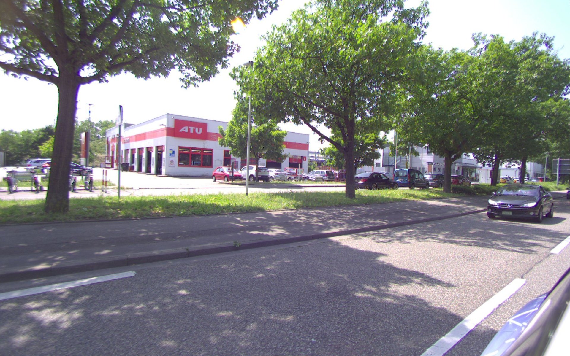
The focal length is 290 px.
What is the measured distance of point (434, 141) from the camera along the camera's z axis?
908 inches

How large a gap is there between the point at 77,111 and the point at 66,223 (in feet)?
9.67

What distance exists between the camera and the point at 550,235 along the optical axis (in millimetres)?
7981

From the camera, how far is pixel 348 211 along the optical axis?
10.7 metres

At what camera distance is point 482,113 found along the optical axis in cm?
1908

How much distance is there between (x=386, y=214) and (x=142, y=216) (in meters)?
7.92

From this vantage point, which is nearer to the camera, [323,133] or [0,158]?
[323,133]

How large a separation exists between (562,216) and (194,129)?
108ft

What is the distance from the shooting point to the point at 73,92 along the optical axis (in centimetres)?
756

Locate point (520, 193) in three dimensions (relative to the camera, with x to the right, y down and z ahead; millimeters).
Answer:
(9309, 694, 11449)

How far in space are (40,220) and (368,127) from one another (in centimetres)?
1333

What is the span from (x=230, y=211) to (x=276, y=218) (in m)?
1.61

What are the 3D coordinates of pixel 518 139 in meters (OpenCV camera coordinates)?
(23.21, -3.31, 28.82)

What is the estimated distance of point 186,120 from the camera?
35.1 meters

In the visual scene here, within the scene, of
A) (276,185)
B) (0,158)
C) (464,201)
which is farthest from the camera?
(0,158)

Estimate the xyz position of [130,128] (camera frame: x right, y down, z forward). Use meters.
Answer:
(-24.23, -7.07, 47.31)

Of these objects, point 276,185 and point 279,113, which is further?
point 276,185

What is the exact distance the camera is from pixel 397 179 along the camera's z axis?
81.6 ft

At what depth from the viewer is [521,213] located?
10.7 m

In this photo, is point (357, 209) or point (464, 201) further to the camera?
point (464, 201)

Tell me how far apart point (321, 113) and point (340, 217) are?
24.0 ft

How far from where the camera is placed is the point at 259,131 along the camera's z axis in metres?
23.3

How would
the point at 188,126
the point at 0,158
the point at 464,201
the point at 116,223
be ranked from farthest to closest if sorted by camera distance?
the point at 0,158
the point at 188,126
the point at 464,201
the point at 116,223
